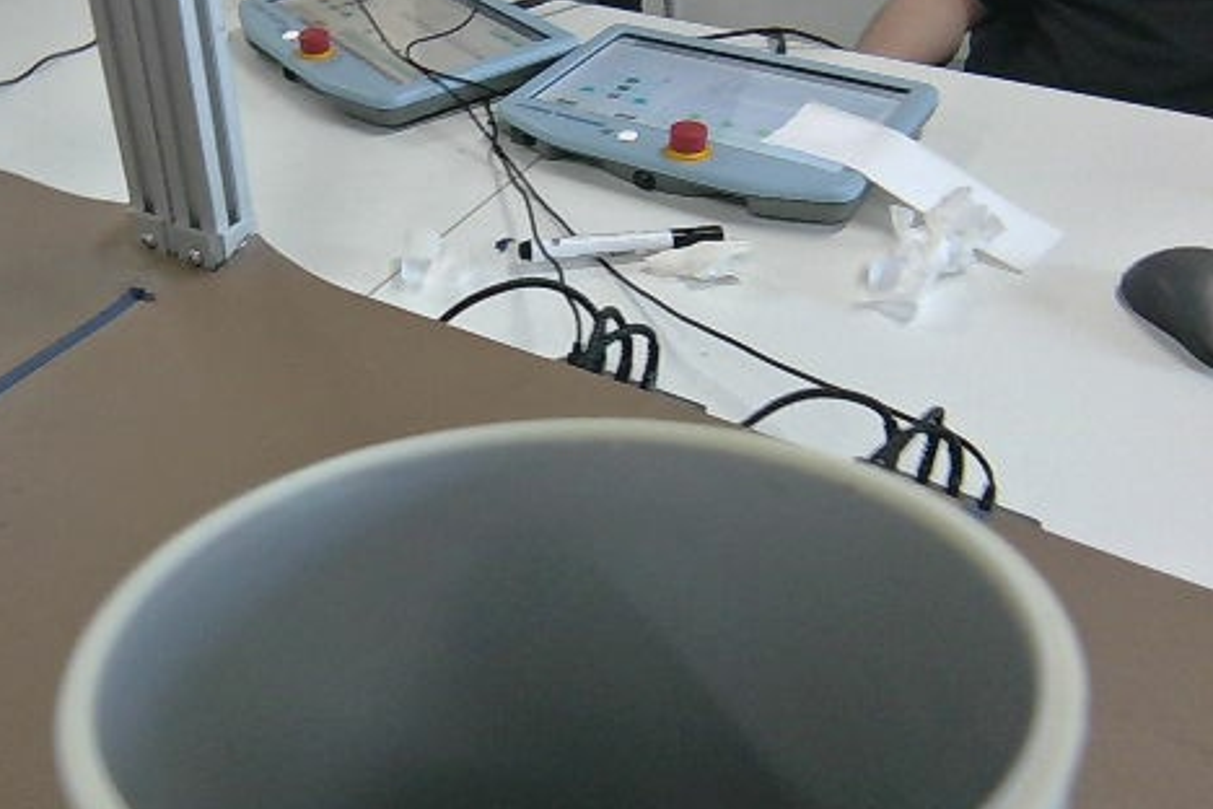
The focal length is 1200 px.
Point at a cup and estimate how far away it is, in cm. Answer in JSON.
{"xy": [545, 709], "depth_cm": 14.3}
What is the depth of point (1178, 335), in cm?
72.8
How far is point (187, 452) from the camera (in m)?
0.521
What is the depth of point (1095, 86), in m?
1.189
